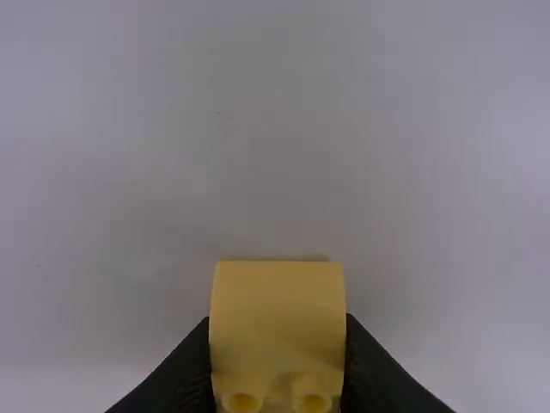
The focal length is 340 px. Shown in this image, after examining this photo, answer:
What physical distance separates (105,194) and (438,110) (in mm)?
81

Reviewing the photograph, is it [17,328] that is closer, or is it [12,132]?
[12,132]

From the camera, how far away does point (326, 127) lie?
76 millimetres

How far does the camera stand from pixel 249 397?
0.080m

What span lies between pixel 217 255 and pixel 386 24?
0.066 m

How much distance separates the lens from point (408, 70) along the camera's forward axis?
0.234ft

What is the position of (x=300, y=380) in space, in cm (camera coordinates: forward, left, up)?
(7.9, -0.6, -4.0)

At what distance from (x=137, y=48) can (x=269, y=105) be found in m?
0.030

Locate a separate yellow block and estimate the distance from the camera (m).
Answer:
(277, 317), 0.081 m

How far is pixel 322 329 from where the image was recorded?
0.080 metres

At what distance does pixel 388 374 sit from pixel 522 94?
0.217 ft

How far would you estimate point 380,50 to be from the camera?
0.228 ft

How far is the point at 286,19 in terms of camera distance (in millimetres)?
67

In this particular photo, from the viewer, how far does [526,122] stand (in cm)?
7.6

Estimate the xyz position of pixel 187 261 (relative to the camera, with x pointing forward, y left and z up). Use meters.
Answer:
(0.091, 0.024, -0.014)

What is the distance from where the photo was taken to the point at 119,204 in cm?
8.3
